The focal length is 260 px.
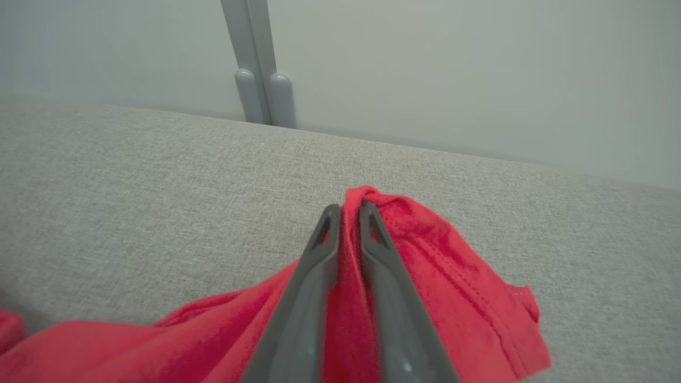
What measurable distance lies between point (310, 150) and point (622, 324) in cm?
23.8

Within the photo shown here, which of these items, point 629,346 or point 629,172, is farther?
point 629,172

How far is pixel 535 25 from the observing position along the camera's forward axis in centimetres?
34.6

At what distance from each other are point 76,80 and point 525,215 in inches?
32.70

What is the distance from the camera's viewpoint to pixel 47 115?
0.729 ft

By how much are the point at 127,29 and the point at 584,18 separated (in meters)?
0.70

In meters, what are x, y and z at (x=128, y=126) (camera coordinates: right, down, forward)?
(-0.182, -0.056, 0.221)

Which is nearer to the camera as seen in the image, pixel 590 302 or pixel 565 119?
pixel 590 302

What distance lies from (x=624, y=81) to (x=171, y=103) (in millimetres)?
815

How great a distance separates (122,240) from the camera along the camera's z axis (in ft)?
0.50

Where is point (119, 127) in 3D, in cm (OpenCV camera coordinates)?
(-18.8, -5.4, 21.9)

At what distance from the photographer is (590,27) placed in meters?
0.33

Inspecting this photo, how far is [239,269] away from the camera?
14.9cm

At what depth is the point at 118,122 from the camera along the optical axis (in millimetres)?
223

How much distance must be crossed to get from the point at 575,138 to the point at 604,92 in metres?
0.09

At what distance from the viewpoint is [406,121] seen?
507mm

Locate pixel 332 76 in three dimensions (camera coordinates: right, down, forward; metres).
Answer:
(-0.012, -0.201, 0.459)

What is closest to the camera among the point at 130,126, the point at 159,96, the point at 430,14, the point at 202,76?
the point at 130,126

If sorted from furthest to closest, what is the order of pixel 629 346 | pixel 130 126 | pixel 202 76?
pixel 202 76
pixel 130 126
pixel 629 346

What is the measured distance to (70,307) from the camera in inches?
5.07

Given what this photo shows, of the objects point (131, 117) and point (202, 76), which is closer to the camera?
point (131, 117)

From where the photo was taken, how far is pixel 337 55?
0.43 meters

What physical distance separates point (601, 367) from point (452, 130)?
43.7cm
